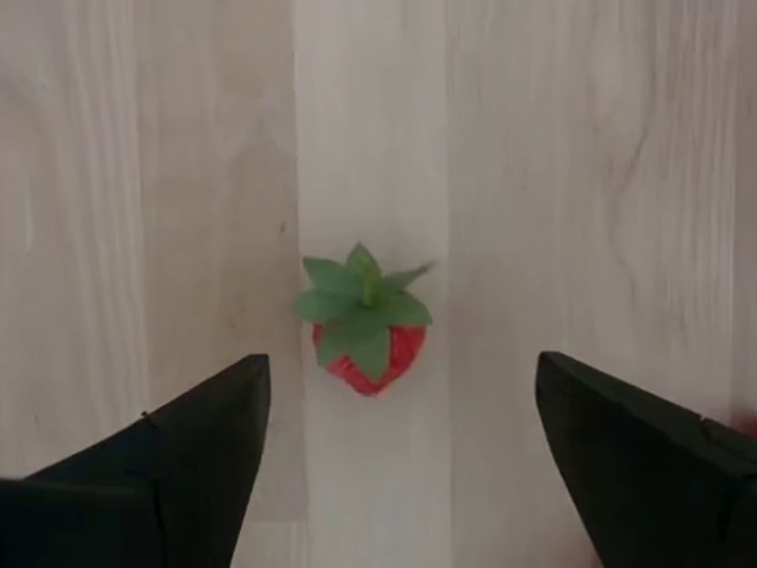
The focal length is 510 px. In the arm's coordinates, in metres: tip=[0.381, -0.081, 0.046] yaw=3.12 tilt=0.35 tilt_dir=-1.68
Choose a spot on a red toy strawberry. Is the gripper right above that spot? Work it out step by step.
Red toy strawberry: pixel (369, 321)
Going straight down, the gripper lands at: (389, 357)
Error right in the image ~ -0.005 m
Error up in the image ~ 0.009 m
Image right, in the arm's axes = (cos(yaw), sin(yaw)) = (cos(3.12), sin(3.12)) = (-1.000, 0.022)
Image up, in the arm's axes = (-sin(yaw), cos(yaw)) = (-0.022, -1.000)
Move = error right * image right + error up * image up = -0.005 * (-1.000, 0.022) + 0.009 * (-0.022, -1.000) = (0.005, -0.009) m
Goal = tip + move = (0.381, -0.081) + (0.005, -0.009) = (0.386, -0.090) m
Length of the move = sqrt(0.005**2 + (-0.009)**2) = 0.010 m
Lined up (within 0.02 m)? 0.010 < 0.02, so yes
